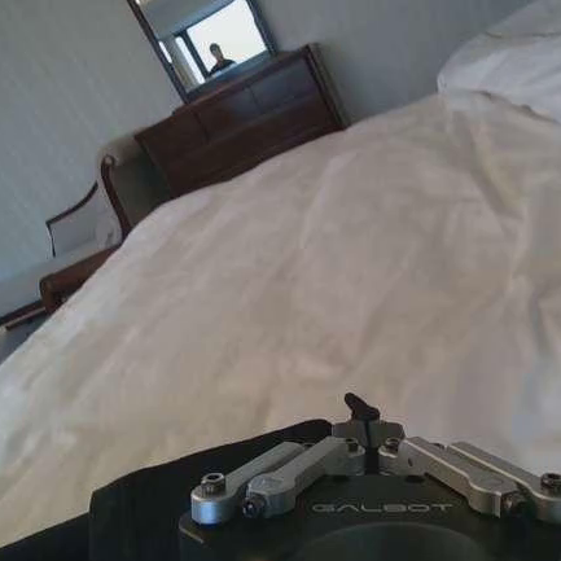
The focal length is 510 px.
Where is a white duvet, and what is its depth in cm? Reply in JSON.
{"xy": [537, 290], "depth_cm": 39.4}
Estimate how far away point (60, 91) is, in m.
3.33
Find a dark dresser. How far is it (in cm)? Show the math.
Pixel: (277, 106)
Edges: (153, 160), (325, 84)
Size in the image = √((325 − 153)² + (160 − 84)²) = 188 px
Physical size ≈ 113.0 cm
Depth = focal length × physical size / size in the image = 510 × 113.0 / 188 = 306.5 cm
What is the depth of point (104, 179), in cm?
285.6
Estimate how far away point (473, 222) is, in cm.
56.8
